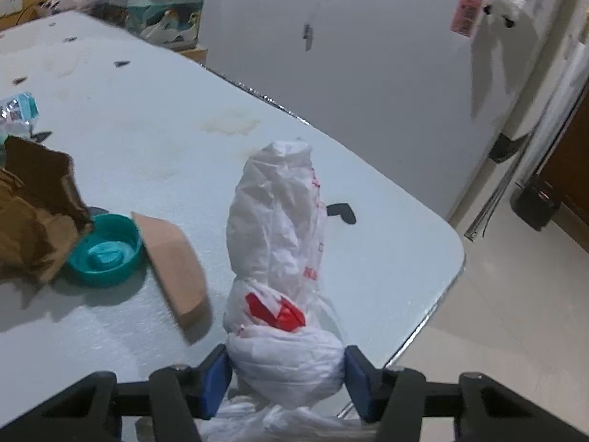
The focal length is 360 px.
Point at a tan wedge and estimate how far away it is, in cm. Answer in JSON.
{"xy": [178, 264], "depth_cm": 19.8}
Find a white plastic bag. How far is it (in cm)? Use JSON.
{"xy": [278, 230], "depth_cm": 13.8}
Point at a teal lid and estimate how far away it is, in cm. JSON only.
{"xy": [106, 256], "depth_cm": 20.1}
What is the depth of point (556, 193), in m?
1.741
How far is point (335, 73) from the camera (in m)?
0.863
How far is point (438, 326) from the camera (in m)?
1.180
